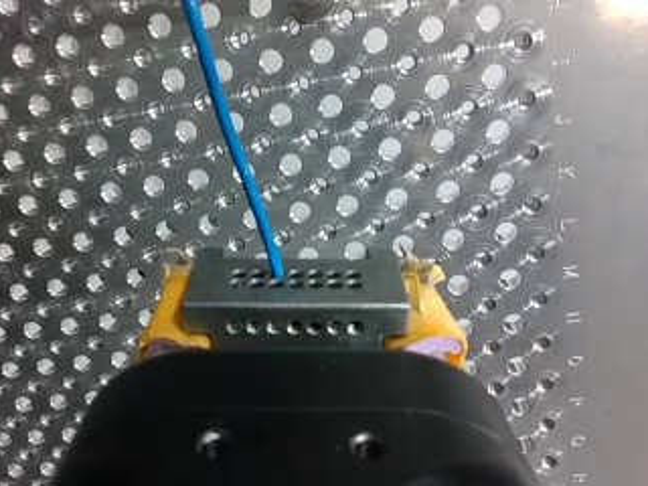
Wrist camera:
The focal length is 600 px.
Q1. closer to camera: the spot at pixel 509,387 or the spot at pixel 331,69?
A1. spot at pixel 331,69

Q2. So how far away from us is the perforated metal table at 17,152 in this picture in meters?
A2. 0.261

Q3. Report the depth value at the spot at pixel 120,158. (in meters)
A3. 0.255

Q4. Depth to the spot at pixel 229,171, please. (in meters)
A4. 0.251

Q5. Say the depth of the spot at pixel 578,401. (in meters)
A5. 0.269

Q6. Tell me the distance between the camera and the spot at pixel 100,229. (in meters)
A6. 0.266

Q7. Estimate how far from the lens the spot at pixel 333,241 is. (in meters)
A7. 0.257

